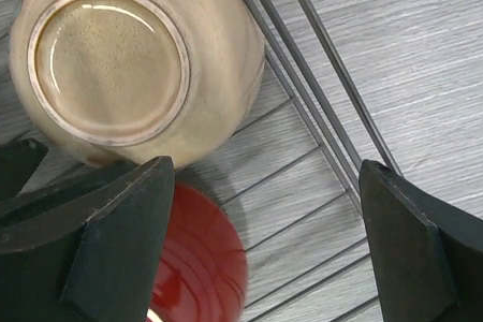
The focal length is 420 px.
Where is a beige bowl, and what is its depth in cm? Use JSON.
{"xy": [137, 40], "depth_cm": 14.7}
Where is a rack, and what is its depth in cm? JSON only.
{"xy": [293, 93], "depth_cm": 24.2}
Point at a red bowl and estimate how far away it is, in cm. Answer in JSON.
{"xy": [200, 289], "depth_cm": 18.5}
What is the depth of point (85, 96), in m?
0.152
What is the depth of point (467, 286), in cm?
6.9
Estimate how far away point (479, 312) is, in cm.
6.5
